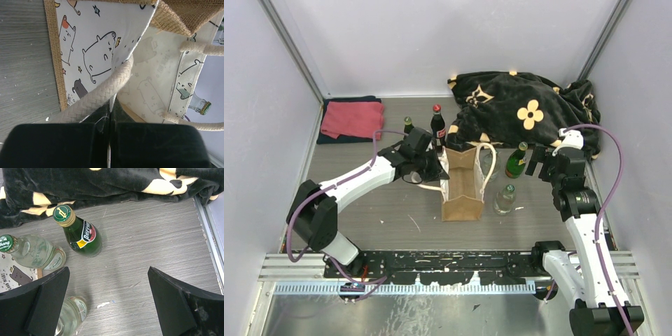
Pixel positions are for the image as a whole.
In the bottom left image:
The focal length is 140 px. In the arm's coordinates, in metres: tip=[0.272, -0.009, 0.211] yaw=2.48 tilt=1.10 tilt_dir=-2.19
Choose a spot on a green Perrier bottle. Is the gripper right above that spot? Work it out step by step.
Green Perrier bottle: at (84, 234)
Going straight down, the gripper lands at: (116, 278)
Offset right in the image ≈ -0.047 m
Offset up in the image ≈ 0.067 m
Image right, in the arm's axes = (cos(yaw), sin(yaw)) = (cos(2.48), sin(2.48)) = (-0.789, 0.614)
Image up, in the arm's axes = (-sin(yaw), cos(yaw)) = (-0.614, -0.789)
Move = offset right × image right + offset up × image up = -0.047 × (-0.789, 0.614) + 0.067 × (-0.614, -0.789) = (-0.004, -0.082) m
Target = tip + move = (0.272, -0.009) + (-0.004, -0.082) = (0.268, -0.091) m
Distance to move = √((-0.004)² + (-0.082)²) = 0.082 m
Lined up (within 0.02 m)? 0.082 ≥ 0.02, so no
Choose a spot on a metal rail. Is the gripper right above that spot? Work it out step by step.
Metal rail: at (209, 237)
Going straight down, the gripper lands at: (116, 278)
Offset right in the image ≈ 0.238 m
Offset up in the image ≈ 0.100 m
Image right, in the arm's axes = (cos(yaw), sin(yaw)) = (cos(2.48), sin(2.48)) = (-0.789, 0.614)
Image up, in the arm's axes = (-sin(yaw), cos(yaw)) = (-0.614, -0.789)
Move = offset right × image right + offset up × image up = 0.238 × (-0.789, 0.614) + 0.100 × (-0.614, -0.789) = (-0.249, 0.067) m
Target = tip + move = (0.272, -0.009) + (-0.249, 0.067) = (0.023, 0.058) m
Distance to move = √((-0.249)² + 0.067²) = 0.258 m
Lined up (within 0.02 m)? 0.258 ≥ 0.02, so no
